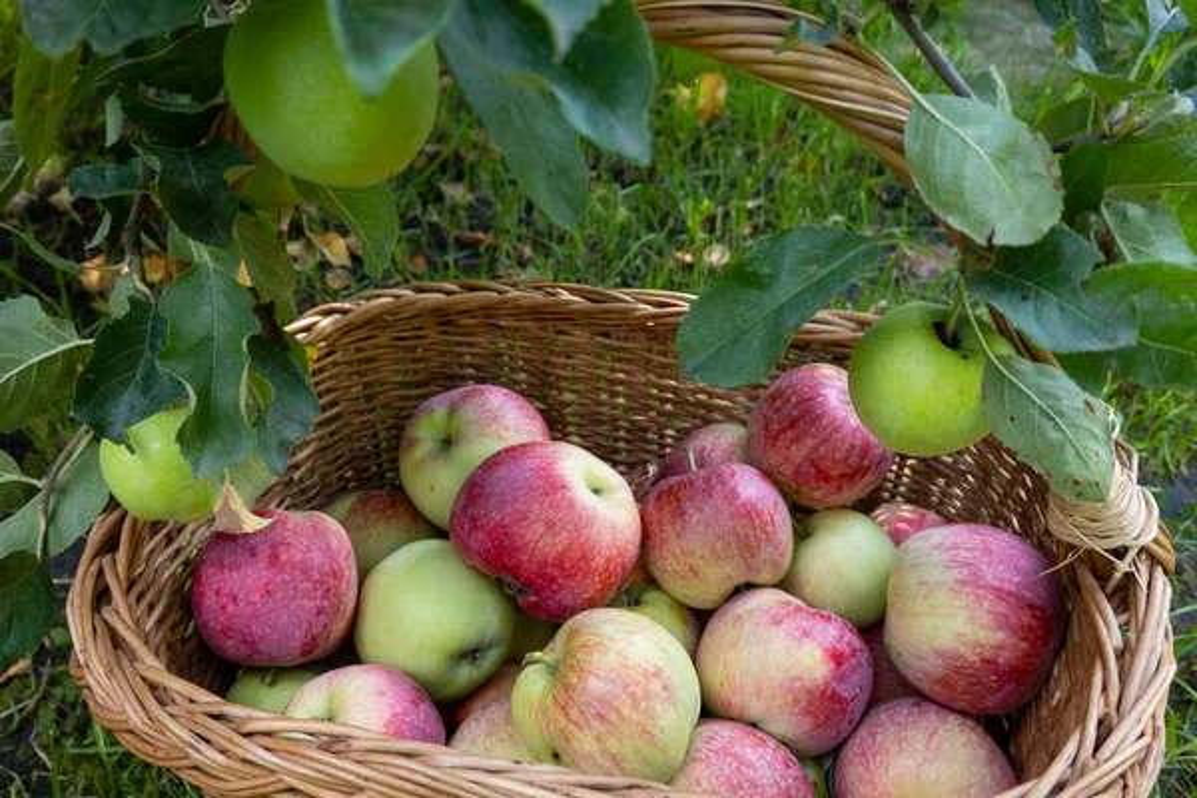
| straight-line distance the green apple at pixel x=922, y=380 to the yellow-green apple at pixel x=974, y=617 | 0.145 metres |
| width of the apple with brown spot at pixel x=785, y=669 in scene | 0.076 metres |
| grip width for the green apple at pixel x=922, y=380 | 0.057 metres |
| the yellow-green apple at pixel x=974, y=617 width (real) | 0.079 metres |
